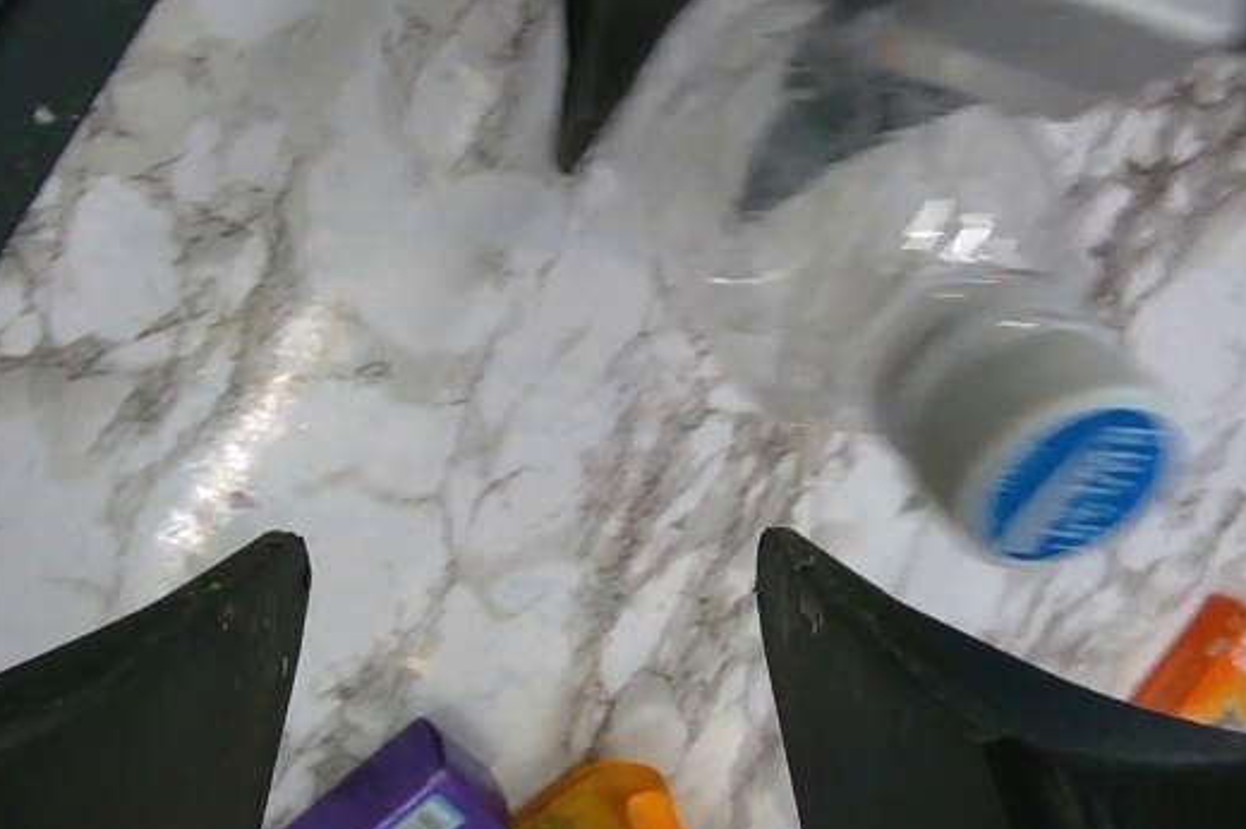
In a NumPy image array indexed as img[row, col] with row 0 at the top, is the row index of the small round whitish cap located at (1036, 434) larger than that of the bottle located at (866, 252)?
yes
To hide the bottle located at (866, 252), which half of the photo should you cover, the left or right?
right
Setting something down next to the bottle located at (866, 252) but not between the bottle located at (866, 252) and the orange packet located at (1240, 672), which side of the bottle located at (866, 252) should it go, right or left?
left
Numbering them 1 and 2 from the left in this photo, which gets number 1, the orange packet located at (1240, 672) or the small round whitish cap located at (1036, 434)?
the small round whitish cap
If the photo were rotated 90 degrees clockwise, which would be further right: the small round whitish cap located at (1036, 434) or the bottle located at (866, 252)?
the bottle
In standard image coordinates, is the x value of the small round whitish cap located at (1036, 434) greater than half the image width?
yes
